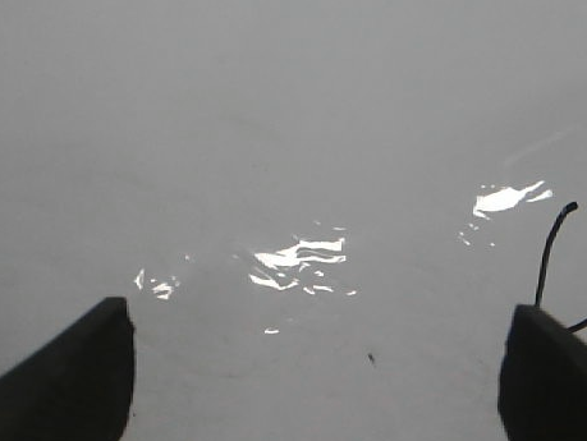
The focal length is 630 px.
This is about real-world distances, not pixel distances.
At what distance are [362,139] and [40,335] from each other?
0.132 meters

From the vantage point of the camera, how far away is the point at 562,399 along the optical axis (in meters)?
0.093

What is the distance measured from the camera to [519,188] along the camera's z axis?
10.24 inches

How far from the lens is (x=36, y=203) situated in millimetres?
215

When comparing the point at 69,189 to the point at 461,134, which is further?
the point at 461,134

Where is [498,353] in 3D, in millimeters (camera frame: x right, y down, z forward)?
(82, 53, 257)

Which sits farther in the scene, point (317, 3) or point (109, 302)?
point (317, 3)

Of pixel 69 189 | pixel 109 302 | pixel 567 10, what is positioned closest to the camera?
pixel 109 302

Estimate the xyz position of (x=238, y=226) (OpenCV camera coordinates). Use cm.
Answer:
(-2.0, 0.2, 23.1)

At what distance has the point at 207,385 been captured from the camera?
228mm

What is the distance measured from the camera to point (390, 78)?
24.6 centimetres

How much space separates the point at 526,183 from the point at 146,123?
15.5 centimetres

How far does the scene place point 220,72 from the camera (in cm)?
22.9

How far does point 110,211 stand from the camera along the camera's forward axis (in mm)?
220

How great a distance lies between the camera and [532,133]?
262 millimetres

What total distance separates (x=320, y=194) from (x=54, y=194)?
93 millimetres

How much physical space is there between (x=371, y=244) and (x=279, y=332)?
0.157 feet

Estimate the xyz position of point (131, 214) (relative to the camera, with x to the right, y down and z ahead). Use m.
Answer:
(-0.056, -0.002, 0.222)

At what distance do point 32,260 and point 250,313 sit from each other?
75mm

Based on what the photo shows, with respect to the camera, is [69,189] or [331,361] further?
[331,361]

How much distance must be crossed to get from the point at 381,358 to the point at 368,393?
0.044 feet

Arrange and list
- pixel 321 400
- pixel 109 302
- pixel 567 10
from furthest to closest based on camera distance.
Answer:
pixel 567 10 → pixel 321 400 → pixel 109 302

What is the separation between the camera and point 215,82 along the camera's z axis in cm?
22.9
